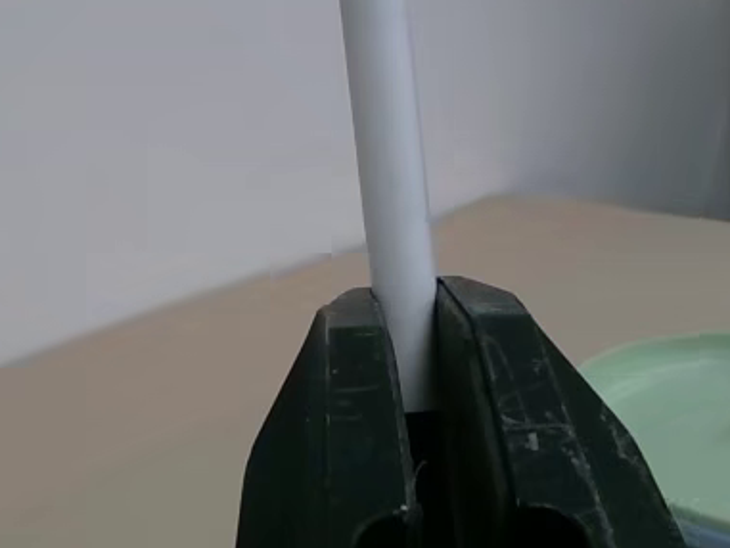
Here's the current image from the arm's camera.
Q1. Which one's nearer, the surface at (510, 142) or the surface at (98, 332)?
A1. the surface at (98, 332)

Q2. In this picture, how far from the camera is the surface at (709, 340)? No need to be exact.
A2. roughly 18 in

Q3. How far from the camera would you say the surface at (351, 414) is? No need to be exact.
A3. roughly 3 in

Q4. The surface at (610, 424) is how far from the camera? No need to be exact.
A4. roughly 3 in

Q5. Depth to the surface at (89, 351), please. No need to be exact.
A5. roughly 22 in

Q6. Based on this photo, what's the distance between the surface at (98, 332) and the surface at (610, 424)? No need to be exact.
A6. roughly 23 in

